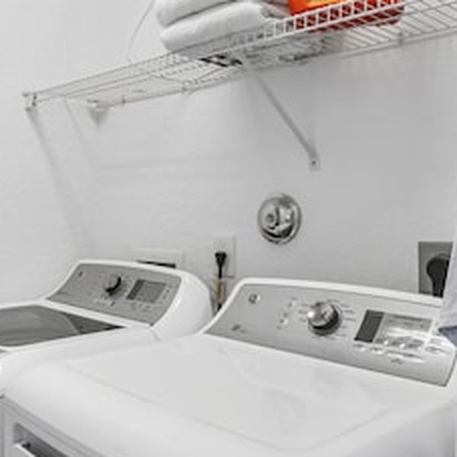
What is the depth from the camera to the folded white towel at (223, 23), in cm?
142.7
